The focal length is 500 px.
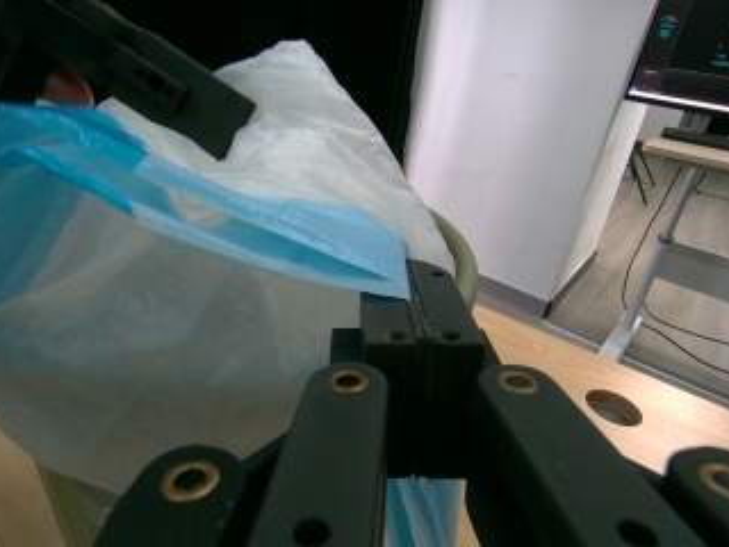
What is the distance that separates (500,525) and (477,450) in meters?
0.011

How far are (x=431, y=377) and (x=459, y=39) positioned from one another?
187.9cm

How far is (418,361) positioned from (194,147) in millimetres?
110

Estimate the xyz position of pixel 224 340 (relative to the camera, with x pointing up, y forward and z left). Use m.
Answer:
(-0.016, 0.114, 0.032)

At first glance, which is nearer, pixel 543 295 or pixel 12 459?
pixel 12 459

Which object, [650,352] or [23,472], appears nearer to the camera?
[23,472]

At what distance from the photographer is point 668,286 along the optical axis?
7.728 feet

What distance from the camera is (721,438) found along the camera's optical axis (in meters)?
0.443

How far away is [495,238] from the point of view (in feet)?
6.285

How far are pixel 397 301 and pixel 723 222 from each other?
13.419 ft

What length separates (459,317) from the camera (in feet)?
0.287

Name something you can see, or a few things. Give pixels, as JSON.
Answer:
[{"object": "bin", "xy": [461, 263]}]

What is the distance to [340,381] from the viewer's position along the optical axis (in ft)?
0.237

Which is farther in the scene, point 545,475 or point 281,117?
point 281,117

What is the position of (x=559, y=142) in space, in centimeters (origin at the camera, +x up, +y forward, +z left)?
(44.9, 169.8, -66.6)

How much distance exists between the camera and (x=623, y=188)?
3.794 metres

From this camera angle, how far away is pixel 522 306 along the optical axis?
1908 mm

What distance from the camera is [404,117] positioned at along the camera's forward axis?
161.4 cm
